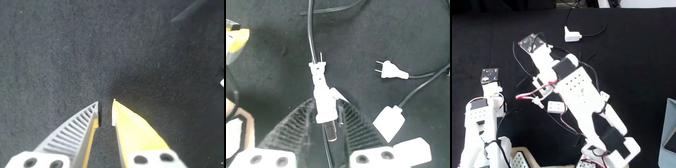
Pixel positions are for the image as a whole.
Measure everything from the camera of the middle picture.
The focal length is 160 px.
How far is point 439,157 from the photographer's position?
0.837 feet

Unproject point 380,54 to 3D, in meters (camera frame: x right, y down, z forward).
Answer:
(0.063, -0.039, 0.228)

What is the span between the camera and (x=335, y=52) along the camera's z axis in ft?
0.751

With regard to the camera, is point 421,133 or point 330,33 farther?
point 421,133

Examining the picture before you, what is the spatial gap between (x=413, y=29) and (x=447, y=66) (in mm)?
72

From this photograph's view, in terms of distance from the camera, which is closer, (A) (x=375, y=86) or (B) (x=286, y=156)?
(B) (x=286, y=156)

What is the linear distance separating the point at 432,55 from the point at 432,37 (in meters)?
0.025

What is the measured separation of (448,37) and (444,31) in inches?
0.46

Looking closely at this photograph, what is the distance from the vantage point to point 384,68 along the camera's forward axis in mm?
224

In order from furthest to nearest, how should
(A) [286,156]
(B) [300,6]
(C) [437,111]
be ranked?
(C) [437,111], (B) [300,6], (A) [286,156]

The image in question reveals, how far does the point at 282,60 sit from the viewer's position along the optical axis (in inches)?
9.16

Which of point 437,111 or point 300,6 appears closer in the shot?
point 300,6

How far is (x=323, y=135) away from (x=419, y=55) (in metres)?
0.186

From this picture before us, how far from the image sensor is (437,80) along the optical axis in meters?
0.233

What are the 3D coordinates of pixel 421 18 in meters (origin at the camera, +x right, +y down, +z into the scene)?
(0.117, -0.087, 0.219)

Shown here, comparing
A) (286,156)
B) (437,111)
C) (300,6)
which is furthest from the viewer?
(437,111)

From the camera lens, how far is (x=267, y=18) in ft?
0.730

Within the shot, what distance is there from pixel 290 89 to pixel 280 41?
72 millimetres

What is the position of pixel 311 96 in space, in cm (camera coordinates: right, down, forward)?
(-3.8, 2.3, 24.2)

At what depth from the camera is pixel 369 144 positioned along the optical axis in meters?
0.084

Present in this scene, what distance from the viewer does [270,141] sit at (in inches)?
3.33

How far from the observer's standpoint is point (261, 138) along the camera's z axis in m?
0.256

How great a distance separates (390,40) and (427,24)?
55mm
